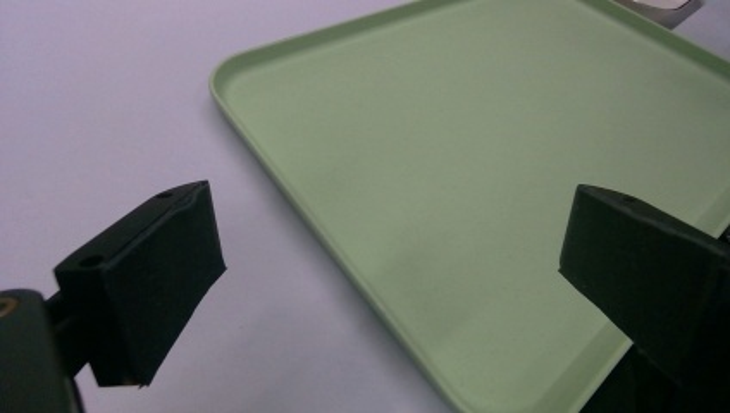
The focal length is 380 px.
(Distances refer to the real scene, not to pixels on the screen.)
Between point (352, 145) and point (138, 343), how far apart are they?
174 mm

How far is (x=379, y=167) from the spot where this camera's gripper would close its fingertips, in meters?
0.111

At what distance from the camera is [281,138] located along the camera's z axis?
22.4 centimetres

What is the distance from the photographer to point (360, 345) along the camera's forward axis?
0.532 ft

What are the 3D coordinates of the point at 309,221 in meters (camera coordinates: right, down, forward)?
(-0.028, 0.007, 0.185)

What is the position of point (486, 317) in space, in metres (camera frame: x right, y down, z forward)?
(0.057, 0.052, 0.175)

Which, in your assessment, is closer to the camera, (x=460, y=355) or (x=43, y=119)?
(x=460, y=355)

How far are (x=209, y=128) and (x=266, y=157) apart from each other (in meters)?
0.050

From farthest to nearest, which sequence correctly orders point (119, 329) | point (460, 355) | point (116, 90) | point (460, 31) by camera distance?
1. point (460, 31)
2. point (116, 90)
3. point (460, 355)
4. point (119, 329)

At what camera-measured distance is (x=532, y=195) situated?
0.728ft

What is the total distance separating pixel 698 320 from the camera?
0.065 metres

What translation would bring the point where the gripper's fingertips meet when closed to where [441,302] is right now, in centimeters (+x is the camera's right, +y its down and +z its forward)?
(2.6, 4.3, 6.5)

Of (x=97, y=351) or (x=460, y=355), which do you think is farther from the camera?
(x=460, y=355)

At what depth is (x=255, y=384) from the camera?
0.487ft

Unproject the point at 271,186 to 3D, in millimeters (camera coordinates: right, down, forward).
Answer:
(-52, -11, 205)

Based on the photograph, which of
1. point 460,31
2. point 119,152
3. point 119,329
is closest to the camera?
point 119,329

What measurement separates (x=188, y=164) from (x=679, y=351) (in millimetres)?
215

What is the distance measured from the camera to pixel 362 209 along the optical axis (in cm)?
20.1

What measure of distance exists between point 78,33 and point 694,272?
352 millimetres

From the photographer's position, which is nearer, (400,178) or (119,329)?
(119,329)

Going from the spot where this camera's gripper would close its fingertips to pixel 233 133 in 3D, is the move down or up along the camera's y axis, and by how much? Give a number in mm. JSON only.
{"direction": "up", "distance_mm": 46}

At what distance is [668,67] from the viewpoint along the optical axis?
324 millimetres

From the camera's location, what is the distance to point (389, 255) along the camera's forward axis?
0.187 meters

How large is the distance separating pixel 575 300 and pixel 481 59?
0.650 feet

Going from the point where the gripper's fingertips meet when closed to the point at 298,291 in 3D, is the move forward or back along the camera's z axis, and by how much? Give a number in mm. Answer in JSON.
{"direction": "forward", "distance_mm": 61}

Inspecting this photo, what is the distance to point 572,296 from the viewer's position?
18.7 centimetres

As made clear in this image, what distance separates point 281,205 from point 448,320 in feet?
0.334
